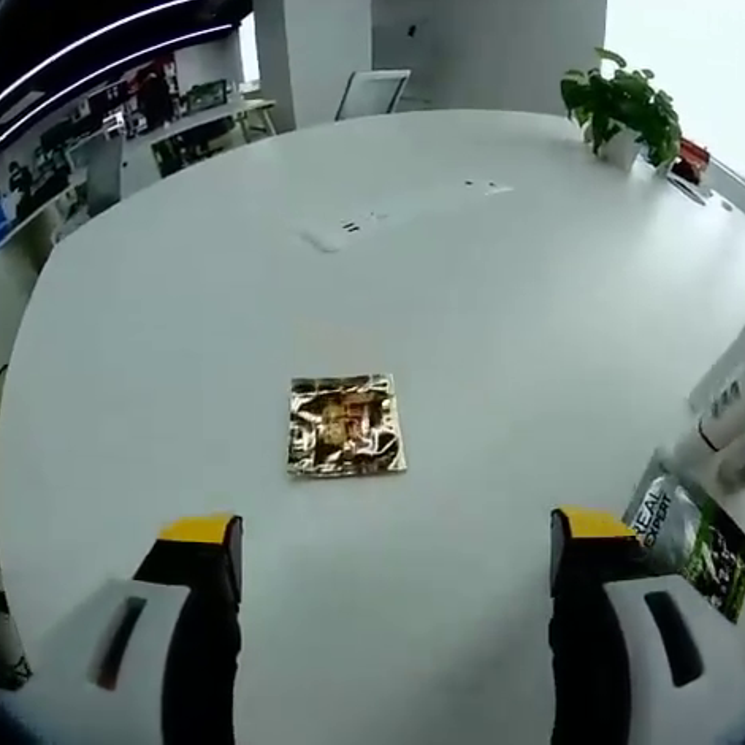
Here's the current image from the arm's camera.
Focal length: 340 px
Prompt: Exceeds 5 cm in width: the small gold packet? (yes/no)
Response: Yes

